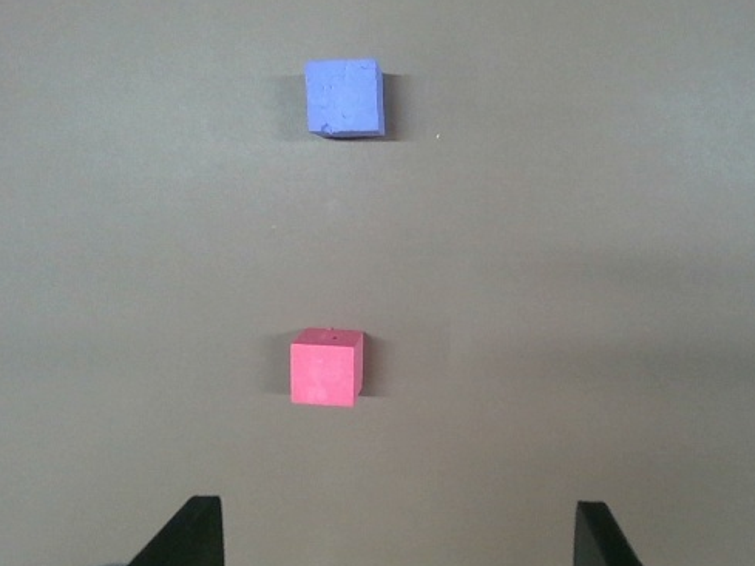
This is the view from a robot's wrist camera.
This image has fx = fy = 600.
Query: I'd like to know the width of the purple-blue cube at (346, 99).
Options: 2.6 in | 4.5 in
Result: 2.6 in
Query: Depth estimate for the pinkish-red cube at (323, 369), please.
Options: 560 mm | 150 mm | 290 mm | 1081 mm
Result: 560 mm
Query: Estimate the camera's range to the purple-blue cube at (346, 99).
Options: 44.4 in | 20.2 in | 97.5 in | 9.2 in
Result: 20.2 in
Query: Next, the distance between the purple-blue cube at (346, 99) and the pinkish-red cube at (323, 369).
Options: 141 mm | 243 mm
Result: 243 mm
